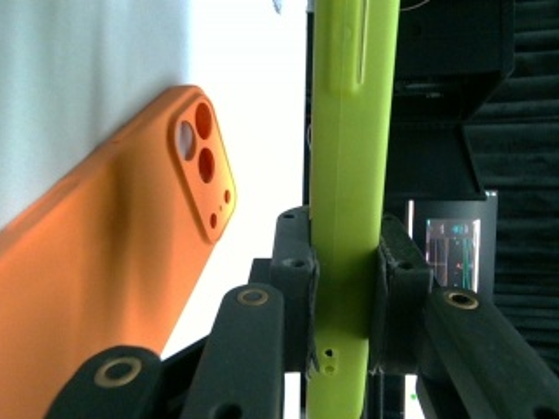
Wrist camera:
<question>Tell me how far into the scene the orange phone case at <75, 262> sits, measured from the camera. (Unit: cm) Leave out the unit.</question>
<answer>10.8</answer>
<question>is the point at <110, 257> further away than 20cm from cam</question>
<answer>no</answer>
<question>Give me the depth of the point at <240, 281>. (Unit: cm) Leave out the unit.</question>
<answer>25.8</answer>
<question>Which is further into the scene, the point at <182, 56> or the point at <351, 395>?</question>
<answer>point at <182, 56></answer>
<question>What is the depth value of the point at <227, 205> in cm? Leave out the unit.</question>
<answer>20.3</answer>
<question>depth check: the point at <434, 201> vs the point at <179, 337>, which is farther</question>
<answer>point at <434, 201></answer>
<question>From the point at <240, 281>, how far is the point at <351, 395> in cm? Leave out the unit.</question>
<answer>17.3</answer>
